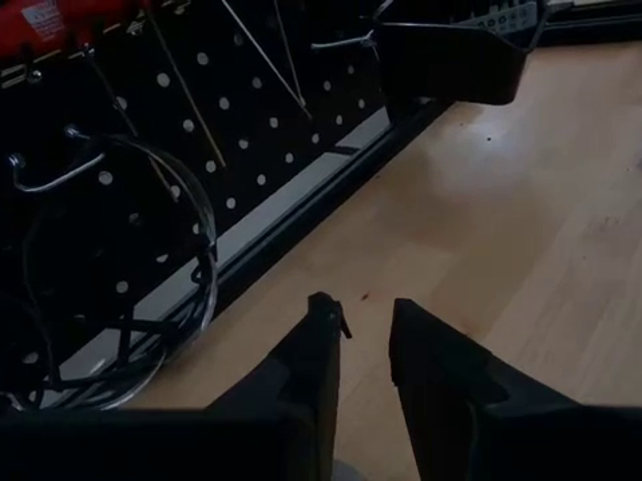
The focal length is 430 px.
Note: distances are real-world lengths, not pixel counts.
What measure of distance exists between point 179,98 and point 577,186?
0.279 m

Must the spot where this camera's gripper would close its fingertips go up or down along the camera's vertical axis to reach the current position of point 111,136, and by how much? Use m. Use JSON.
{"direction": "up", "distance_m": 0.077}

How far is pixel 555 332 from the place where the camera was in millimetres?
222

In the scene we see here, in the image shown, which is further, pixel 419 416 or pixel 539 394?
pixel 419 416

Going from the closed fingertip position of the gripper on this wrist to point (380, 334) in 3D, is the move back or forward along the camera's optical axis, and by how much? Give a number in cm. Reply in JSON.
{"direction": "forward", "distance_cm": 14.8}

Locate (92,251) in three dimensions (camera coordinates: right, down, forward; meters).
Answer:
(-0.142, 0.007, 0.269)

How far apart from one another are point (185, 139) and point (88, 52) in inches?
2.98

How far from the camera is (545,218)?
0.288m

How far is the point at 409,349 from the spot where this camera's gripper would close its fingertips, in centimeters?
2.6

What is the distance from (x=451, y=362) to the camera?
0.231 feet

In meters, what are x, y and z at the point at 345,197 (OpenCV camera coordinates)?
(0.022, -0.038, 0.384)

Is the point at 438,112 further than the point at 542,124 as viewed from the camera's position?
Yes

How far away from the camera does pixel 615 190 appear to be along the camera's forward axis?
0.940 feet

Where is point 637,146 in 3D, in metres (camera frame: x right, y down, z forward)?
(0.231, -0.069, 0.313)

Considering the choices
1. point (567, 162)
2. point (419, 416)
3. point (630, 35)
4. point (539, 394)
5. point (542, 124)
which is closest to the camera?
point (539, 394)

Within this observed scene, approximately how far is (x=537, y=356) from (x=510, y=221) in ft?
0.365

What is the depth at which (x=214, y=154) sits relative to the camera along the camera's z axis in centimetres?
31.1

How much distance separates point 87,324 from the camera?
27.5 centimetres

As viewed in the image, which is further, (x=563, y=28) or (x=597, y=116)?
(x=563, y=28)

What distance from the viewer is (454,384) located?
65mm

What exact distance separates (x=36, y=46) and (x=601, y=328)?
0.308 meters

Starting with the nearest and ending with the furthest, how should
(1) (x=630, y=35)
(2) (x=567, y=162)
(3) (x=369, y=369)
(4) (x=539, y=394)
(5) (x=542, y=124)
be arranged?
(4) (x=539, y=394)
(3) (x=369, y=369)
(2) (x=567, y=162)
(5) (x=542, y=124)
(1) (x=630, y=35)

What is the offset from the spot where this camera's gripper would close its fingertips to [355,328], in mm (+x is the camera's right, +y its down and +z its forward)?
(11, 34, 159)

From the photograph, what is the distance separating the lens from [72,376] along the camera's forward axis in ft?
0.905

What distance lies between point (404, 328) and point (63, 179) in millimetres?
213

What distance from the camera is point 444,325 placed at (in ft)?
0.287

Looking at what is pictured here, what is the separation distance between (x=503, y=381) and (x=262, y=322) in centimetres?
24.6
